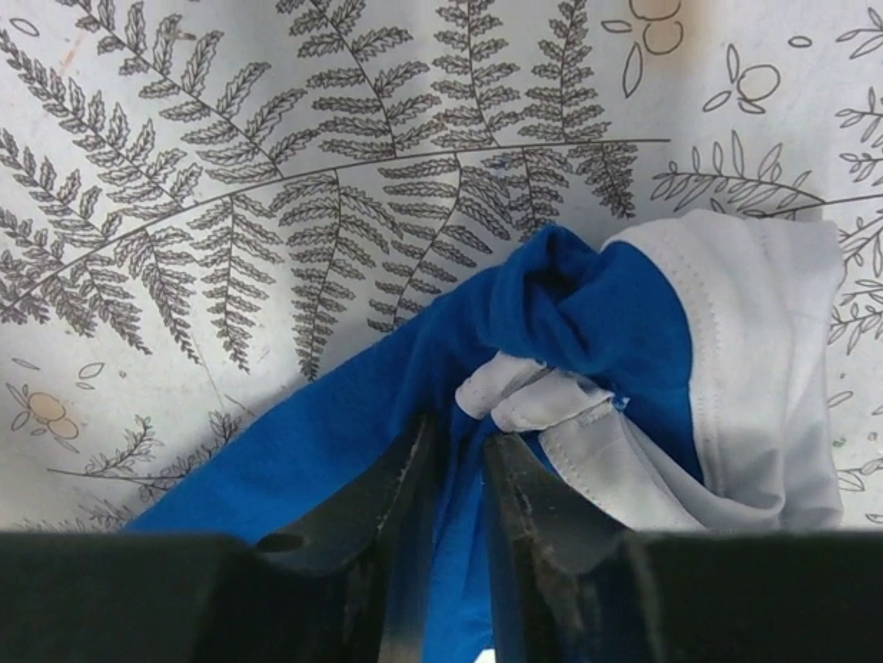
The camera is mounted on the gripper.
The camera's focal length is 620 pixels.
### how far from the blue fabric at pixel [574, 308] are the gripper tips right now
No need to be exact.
48 mm

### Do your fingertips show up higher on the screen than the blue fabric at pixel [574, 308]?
no

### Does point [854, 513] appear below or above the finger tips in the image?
below

